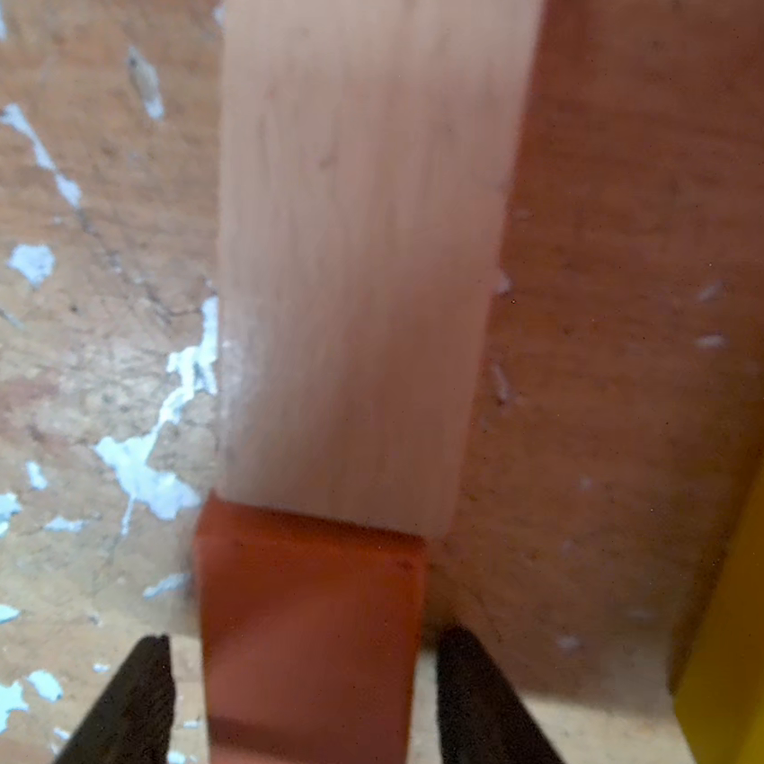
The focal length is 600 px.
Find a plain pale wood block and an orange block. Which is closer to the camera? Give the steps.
Plain pale wood block: pixel (377, 19), depth ≈ 5.7 cm
Orange block: pixel (312, 589), depth ≈ 7.8 cm
Comparison: 5.7 < 7.8
Closer: plain pale wood block
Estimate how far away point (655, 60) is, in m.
0.066
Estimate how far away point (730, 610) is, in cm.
8.0
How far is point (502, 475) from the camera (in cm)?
8.5
